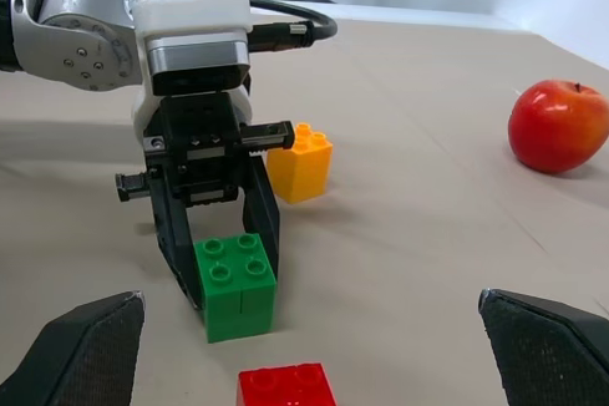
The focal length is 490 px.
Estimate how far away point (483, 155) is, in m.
0.427
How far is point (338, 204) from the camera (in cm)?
34.3
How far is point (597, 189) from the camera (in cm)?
39.9
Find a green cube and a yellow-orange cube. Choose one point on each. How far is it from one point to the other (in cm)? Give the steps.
Green cube: at (238, 279), depth ≈ 22.4 cm
Yellow-orange cube: at (299, 169), depth ≈ 32.2 cm
Gap across the image ≈ 7.4 cm
Depth gap = 32.2 − 22.4 = 9.8 cm
Total distance = √(gap across the image² + depth gap²) = √(7.4² + 9.8²) = 12.3 cm
